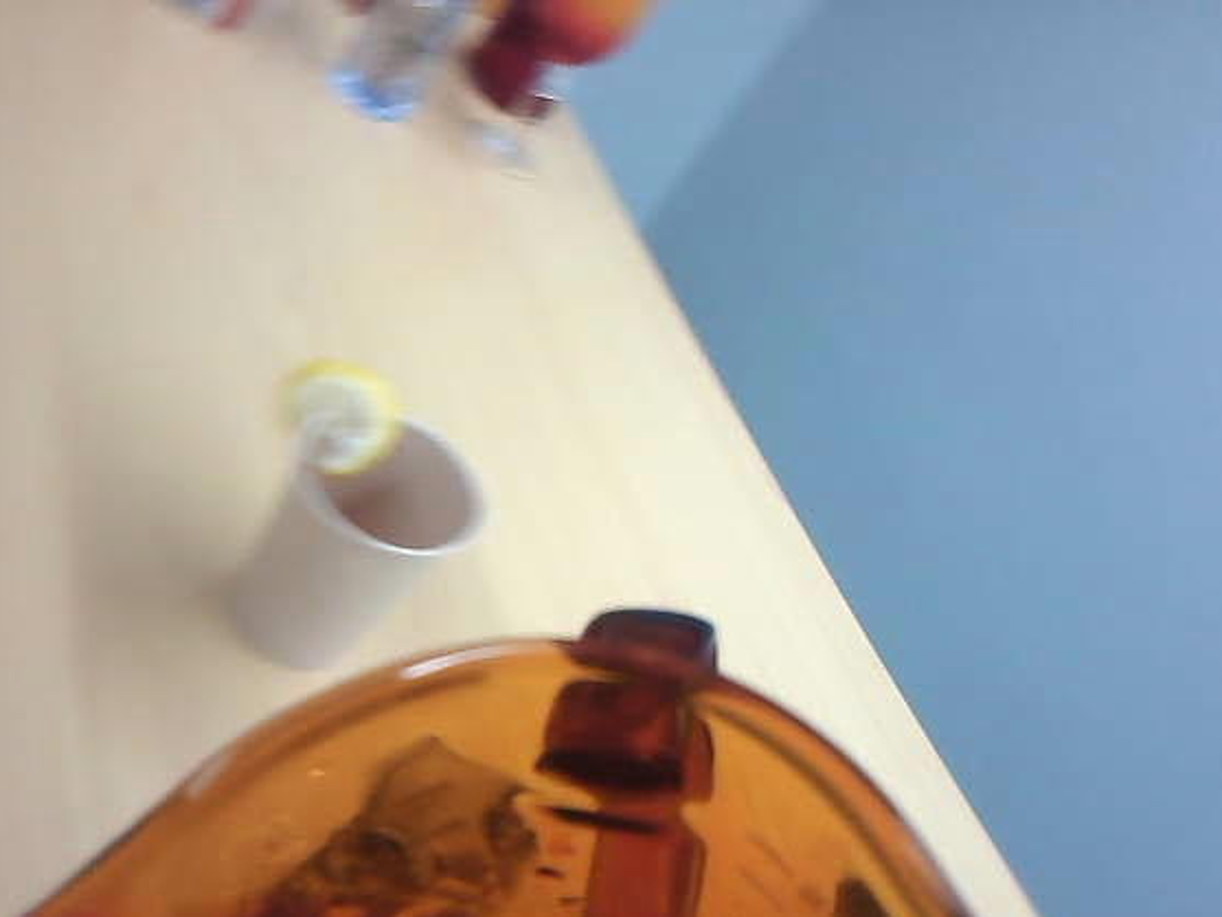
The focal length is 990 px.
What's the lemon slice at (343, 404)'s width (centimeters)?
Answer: 4.0 centimeters
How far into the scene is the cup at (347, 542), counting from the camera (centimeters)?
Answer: 34.9 centimeters
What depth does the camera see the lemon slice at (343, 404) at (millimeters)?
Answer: 379 millimeters
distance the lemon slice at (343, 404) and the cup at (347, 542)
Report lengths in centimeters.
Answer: 6.1 centimeters
